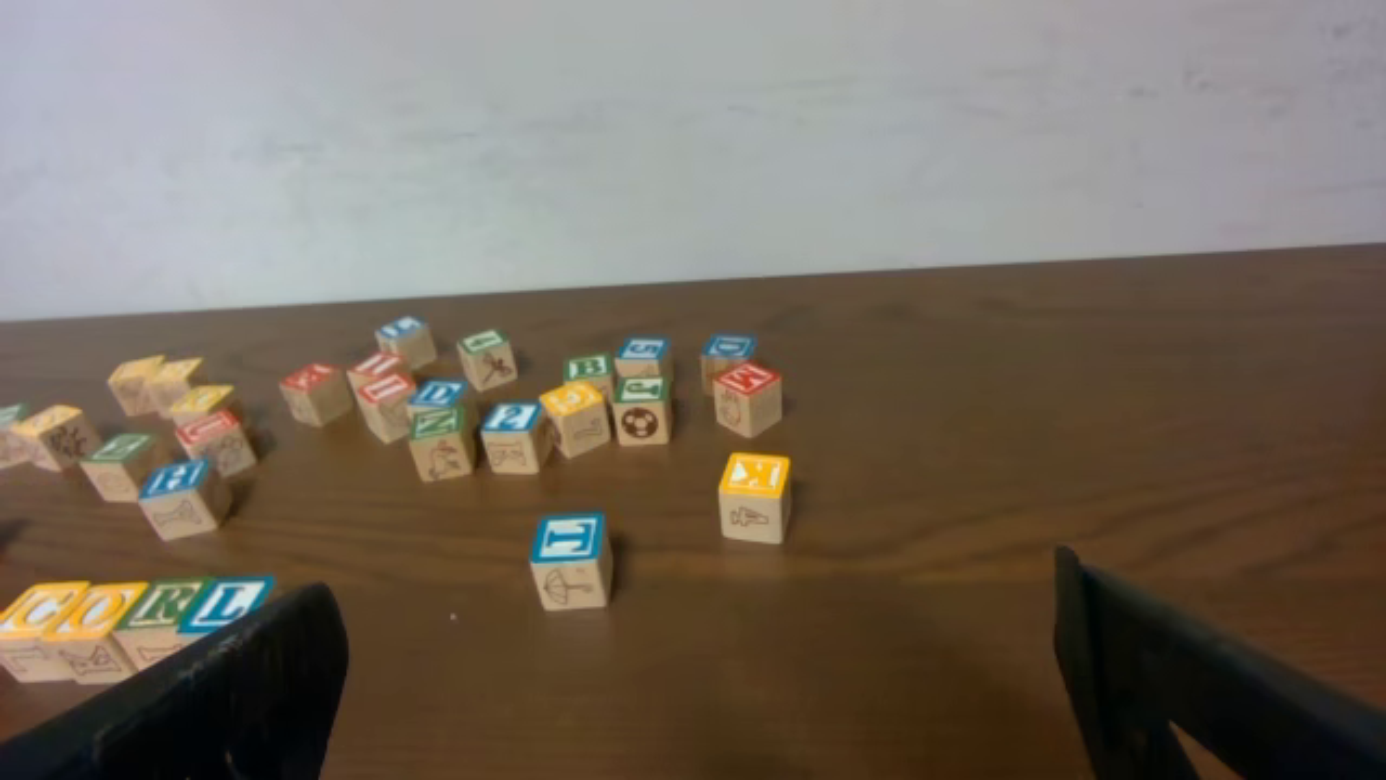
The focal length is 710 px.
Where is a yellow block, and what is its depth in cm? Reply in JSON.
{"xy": [759, 473], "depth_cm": 33.6}
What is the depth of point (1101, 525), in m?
0.326
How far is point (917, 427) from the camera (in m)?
0.405
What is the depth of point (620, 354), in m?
0.452
